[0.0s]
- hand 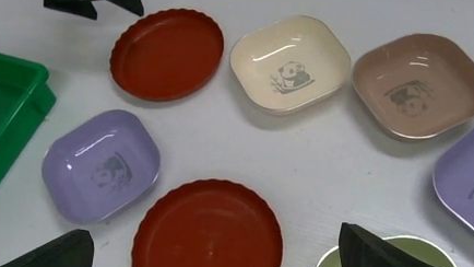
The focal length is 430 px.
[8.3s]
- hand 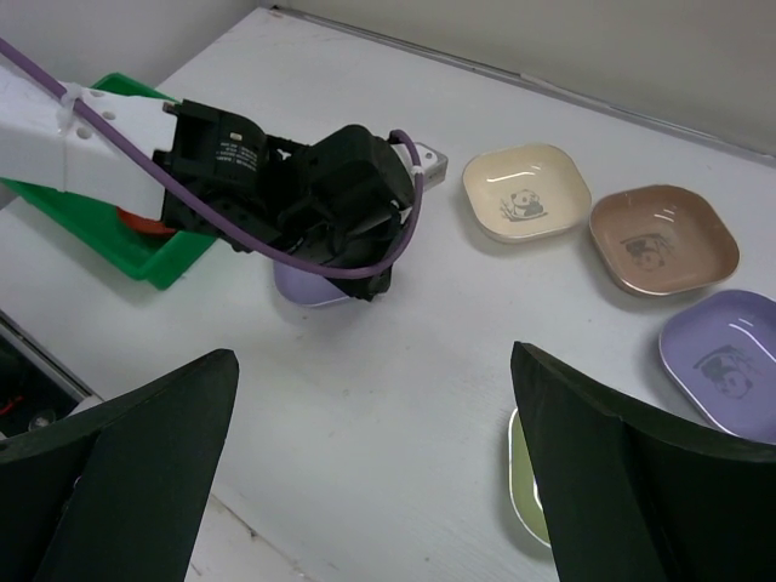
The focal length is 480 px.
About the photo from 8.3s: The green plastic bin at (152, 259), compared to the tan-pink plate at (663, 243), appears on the left side in the image.
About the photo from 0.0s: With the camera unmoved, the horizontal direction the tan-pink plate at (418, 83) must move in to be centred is left.
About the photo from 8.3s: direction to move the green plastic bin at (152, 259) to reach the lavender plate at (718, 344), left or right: right
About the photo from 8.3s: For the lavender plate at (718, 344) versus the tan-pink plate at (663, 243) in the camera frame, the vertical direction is down.
